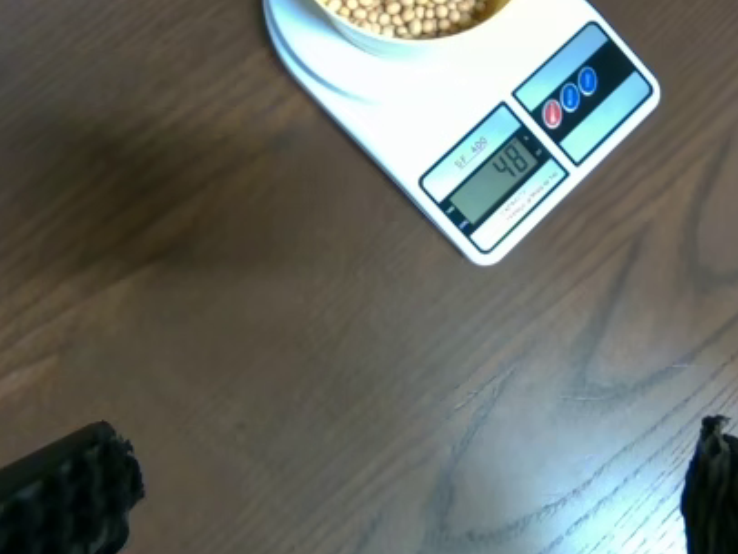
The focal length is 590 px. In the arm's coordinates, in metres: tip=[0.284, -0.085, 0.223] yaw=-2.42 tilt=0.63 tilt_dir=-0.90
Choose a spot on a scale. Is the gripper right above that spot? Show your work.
Scale: at (529, 160)
Where the gripper would land: (396, 392)
Offset right in the picture ~ 0.073 m
Offset up in the picture ~ 0.128 m
Picture right, in the arm's axes = (cos(yaw), sin(yaw)) = (cos(-2.42), sin(-2.42)) = (-0.751, -0.661)
Picture up, in the arm's axes = (-sin(yaw), cos(yaw)) = (0.661, -0.751)
Move = offset right * picture right + offset up * picture up = 0.073 * (-0.751, -0.661) + 0.128 * (0.661, -0.751) = (0.030, -0.144) m
Target = tip + move = (0.284, -0.085) + (0.030, -0.144) = (0.314, -0.229) m
Distance to move = sqrt(0.030**2 + (-0.144)**2) = 0.147 m
Lined up (within 0.02 m)? 0.147 >= 0.02, so no
